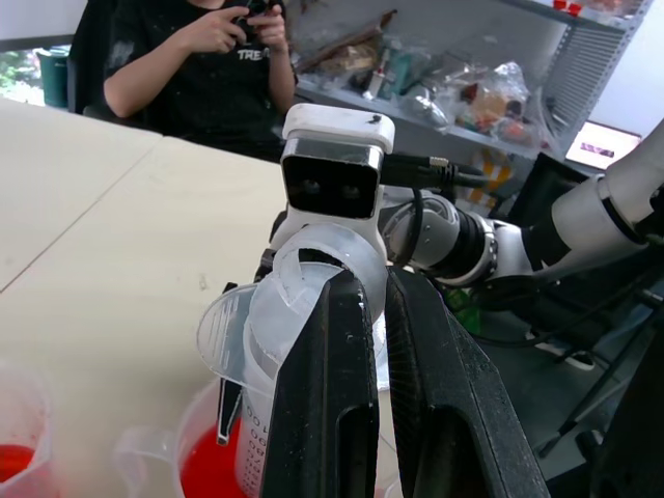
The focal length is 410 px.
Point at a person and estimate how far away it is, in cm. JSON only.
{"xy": [206, 63], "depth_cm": 94.0}
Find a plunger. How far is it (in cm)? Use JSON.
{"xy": [310, 266], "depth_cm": 13.1}
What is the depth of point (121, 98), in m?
0.893
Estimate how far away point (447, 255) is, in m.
0.328
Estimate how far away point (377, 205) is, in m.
0.195
